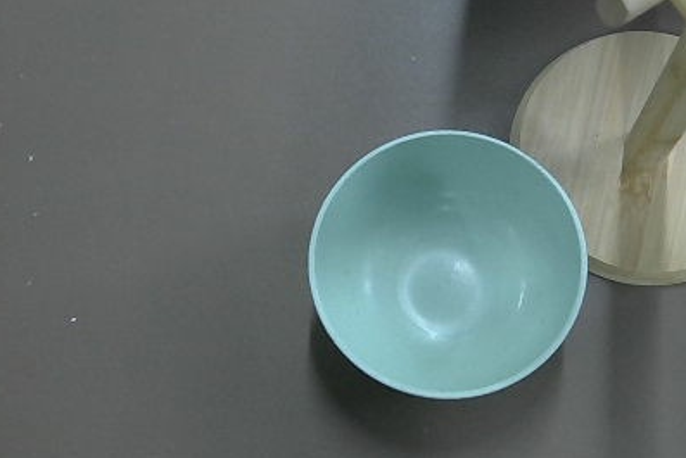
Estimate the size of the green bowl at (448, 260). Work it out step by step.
Real size ≈ 13.4 cm
Opposite edges: (310, 265), (586, 265)
Size in pixels = 586 − 310 = 276 px
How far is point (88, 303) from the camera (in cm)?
44.3
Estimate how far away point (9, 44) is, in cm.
48.9
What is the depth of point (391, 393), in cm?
42.7
